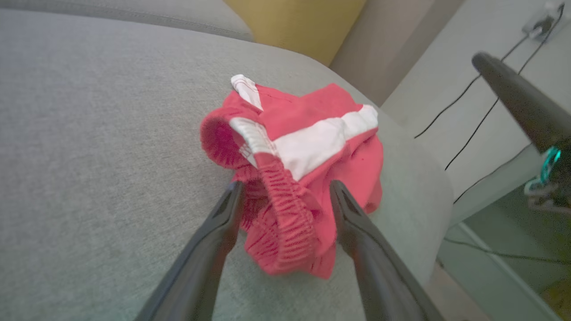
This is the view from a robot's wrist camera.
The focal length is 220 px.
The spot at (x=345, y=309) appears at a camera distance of 15.4 cm.
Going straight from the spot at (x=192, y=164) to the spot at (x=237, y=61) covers 21.3 cm.
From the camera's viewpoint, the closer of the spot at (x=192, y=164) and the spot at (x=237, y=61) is the spot at (x=192, y=164).
